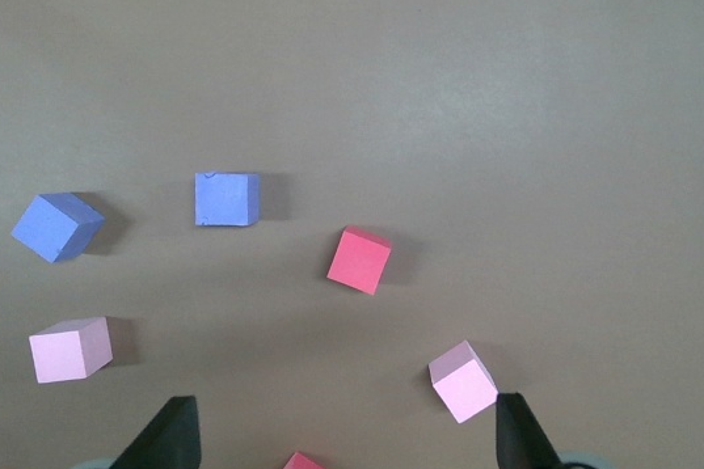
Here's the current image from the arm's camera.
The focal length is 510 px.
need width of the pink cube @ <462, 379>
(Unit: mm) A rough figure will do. Roughly 62 millimeters.
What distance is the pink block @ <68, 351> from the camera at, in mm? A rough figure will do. Roughly 600 millimeters.
